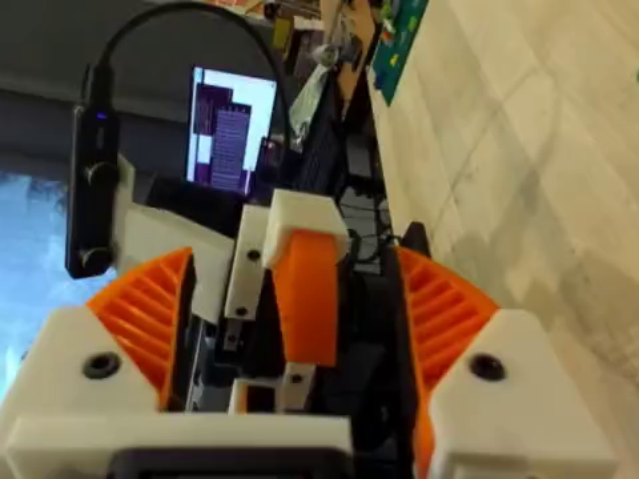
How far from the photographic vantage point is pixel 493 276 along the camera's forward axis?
37.1 centimetres

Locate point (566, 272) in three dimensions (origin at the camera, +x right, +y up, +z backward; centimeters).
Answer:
(14.3, -1.9, -29.6)

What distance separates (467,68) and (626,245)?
0.269m

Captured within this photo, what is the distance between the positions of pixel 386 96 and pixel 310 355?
58.1cm

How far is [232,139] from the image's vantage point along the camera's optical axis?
1964mm

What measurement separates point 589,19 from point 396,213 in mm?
318

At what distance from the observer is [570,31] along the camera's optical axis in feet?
1.082

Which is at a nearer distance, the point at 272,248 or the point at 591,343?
the point at 272,248

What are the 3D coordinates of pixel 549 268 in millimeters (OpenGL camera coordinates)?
(141, -18, -312)

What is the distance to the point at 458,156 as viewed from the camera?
0.462 metres

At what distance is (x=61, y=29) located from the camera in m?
2.901

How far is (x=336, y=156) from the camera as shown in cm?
94.6

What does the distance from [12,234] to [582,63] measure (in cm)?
271.5

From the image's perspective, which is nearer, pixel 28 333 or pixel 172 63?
pixel 28 333

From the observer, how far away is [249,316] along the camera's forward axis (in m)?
0.296

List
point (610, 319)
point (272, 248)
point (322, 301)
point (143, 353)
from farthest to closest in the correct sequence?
point (610, 319) > point (272, 248) > point (322, 301) > point (143, 353)

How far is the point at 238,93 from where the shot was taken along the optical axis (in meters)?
1.873

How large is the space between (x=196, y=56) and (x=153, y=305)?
10.666ft

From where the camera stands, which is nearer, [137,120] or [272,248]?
[272,248]

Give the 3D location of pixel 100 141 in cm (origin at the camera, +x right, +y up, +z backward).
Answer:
(-13.8, 6.2, -29.8)

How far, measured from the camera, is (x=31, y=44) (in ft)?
9.446

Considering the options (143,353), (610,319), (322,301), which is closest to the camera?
(143,353)

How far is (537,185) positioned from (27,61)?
11.157ft
